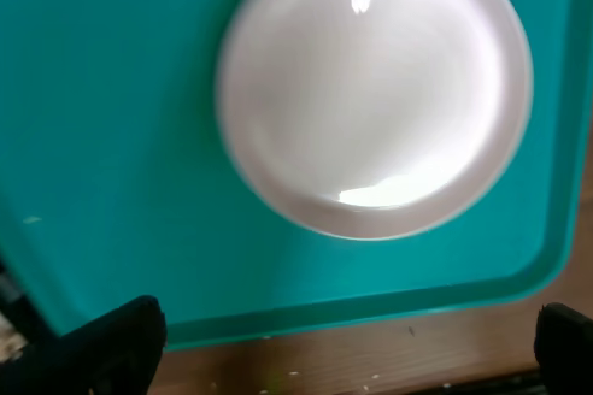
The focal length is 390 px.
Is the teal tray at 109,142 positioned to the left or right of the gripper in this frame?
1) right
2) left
2
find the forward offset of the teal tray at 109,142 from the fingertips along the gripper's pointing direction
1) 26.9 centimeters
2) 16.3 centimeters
2
